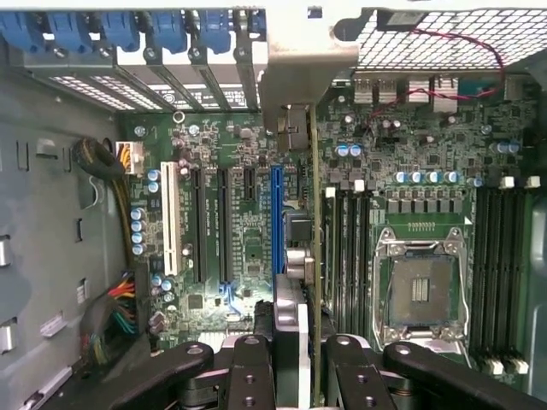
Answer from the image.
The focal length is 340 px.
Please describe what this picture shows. The picture shows the interior of a computer chassis with a motherboard, memory slots and expansion slots, viewed from above a black robotic gripper.
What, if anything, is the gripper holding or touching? The gripper is holding an expansion card, seen edge-on, between its black fingers.
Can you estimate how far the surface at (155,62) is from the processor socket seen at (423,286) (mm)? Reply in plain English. I get 249 millimeters.
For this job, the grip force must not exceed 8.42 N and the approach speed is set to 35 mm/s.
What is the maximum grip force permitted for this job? 8.42 N
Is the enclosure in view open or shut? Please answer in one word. Open
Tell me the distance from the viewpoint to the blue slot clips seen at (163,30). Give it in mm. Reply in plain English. 137 millimeters.
